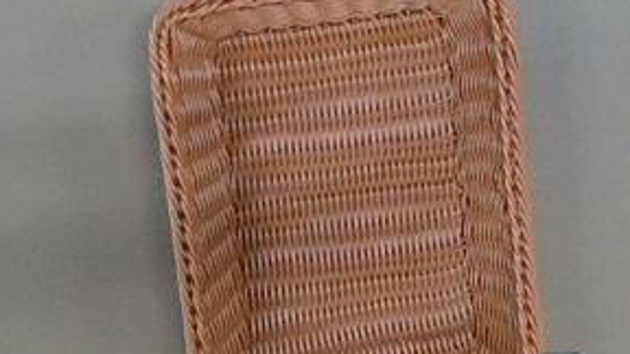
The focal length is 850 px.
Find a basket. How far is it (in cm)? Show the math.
Position in the image: (340, 136)
Edge pixels: (175, 239), (527, 197)
Size in the image = √((527 − 175)² + (239 − 197)²) = 354 px
True size ≈ 24.2 cm
Distance = focal length × true size ÷ size in the image = 850 × 24.2 ÷ 354 = 58.1 cm
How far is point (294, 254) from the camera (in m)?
0.638
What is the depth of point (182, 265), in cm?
58.2
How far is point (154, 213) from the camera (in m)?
0.632
